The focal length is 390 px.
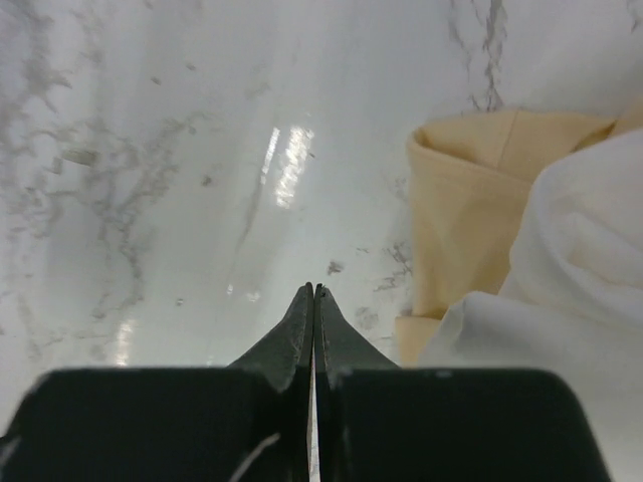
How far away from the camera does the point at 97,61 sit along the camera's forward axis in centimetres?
21.7

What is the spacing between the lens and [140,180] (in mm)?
228

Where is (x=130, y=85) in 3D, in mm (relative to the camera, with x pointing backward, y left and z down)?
(-215, 105, -86)

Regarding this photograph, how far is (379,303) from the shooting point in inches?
8.13

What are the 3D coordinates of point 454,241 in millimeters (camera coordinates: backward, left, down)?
(-181, -62, 0)

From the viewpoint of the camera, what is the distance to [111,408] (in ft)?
0.104

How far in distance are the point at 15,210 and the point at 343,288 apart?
8.97 inches

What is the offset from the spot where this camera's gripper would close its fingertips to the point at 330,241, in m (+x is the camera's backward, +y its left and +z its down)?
(-0.057, -0.007, -0.021)

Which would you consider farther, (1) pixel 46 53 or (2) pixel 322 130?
(1) pixel 46 53

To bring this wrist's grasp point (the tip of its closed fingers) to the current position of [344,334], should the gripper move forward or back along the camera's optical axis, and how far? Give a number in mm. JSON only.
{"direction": "back", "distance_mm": 52}

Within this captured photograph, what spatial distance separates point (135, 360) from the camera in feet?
0.871

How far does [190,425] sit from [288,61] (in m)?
0.187

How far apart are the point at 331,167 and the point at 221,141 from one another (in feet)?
0.201

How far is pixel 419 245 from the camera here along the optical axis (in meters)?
0.191

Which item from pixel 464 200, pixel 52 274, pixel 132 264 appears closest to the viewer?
pixel 464 200

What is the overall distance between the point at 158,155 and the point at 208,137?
0.034 m

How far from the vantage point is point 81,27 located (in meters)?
0.214

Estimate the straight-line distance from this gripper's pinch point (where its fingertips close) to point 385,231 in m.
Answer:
0.064

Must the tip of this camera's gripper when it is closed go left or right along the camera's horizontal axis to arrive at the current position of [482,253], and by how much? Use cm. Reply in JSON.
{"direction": "right", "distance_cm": 7.6}

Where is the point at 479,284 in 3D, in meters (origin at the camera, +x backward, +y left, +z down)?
(-0.180, -0.074, 0.020)

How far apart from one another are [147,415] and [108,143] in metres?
0.236

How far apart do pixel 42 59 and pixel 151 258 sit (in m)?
0.131

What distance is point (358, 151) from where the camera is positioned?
0.190m

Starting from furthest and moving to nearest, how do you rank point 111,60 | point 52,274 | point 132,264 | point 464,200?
point 52,274
point 132,264
point 111,60
point 464,200

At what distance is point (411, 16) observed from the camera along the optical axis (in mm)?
169

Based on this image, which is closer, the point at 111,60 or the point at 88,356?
the point at 111,60
